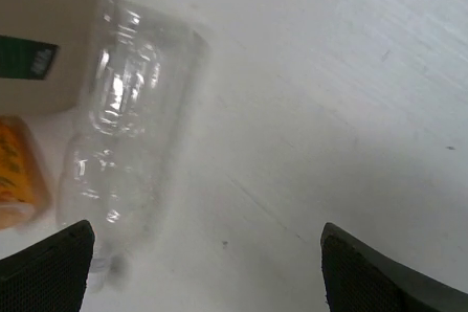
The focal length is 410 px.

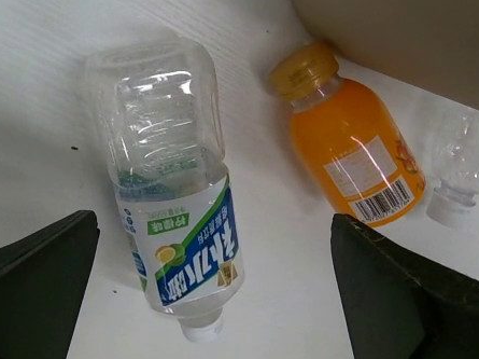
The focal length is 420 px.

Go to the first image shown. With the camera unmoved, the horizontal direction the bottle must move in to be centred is right.
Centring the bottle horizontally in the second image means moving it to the left.
